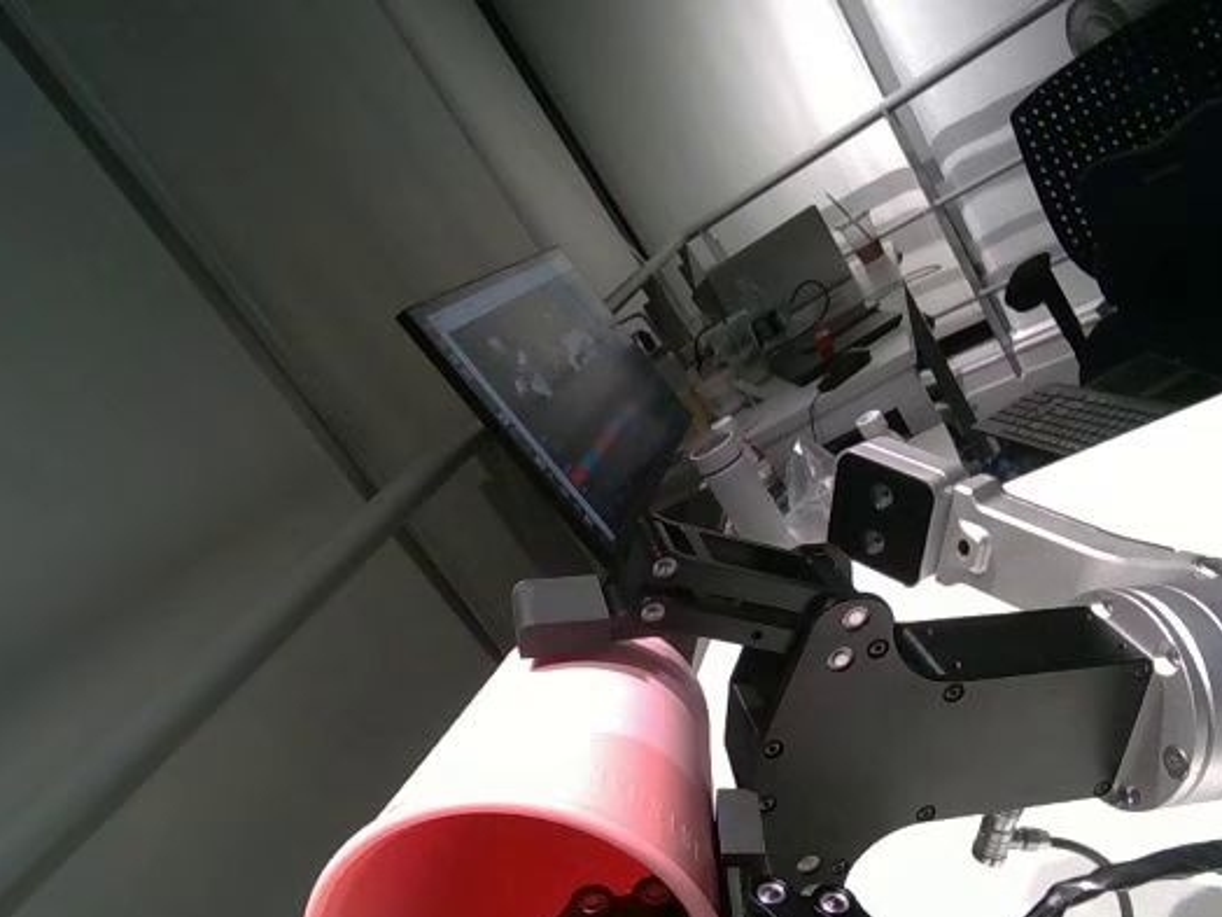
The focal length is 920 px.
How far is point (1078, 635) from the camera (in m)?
0.22
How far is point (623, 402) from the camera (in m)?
1.37
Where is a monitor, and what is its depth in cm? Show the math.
Location: (521, 339)
Opposite edges: (477, 283), (652, 493)
Apparent size = √((652 - 477)² + (493 - 283)²) = 273 px
Physical size ≈ 35.5 cm
Distance = focal length · physical size / apparent size = 920 · 35.5 / 273 = 119.6 cm
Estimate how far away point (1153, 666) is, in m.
0.21
